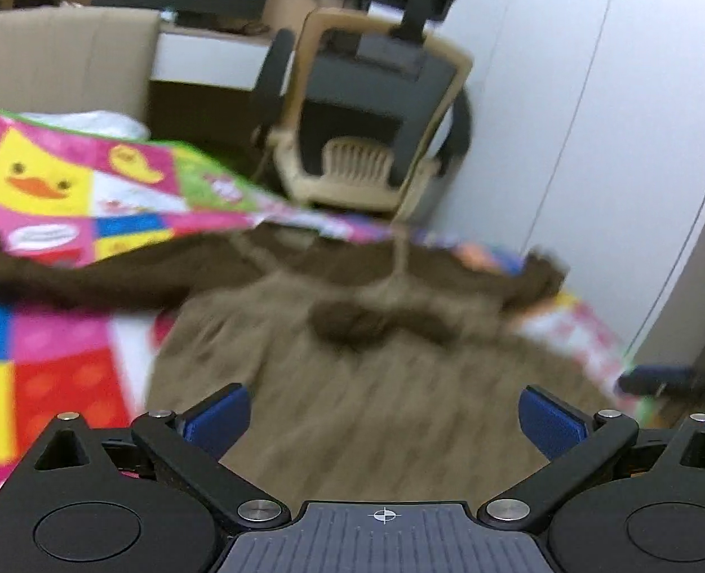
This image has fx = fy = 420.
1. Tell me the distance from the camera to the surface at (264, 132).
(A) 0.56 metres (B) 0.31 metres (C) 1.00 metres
(C)
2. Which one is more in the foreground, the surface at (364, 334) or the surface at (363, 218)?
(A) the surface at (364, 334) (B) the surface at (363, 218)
(A)
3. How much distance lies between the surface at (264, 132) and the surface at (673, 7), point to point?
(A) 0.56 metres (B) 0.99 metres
(B)
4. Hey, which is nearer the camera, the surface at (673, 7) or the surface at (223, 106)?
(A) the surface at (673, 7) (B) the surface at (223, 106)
(A)
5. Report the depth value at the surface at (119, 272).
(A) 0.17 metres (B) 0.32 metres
(B)
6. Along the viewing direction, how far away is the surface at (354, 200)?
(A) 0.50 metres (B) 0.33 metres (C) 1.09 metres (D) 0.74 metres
(C)
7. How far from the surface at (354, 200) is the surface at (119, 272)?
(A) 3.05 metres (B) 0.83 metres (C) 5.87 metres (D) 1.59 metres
(B)
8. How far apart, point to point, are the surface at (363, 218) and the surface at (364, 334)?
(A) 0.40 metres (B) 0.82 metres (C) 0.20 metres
(B)
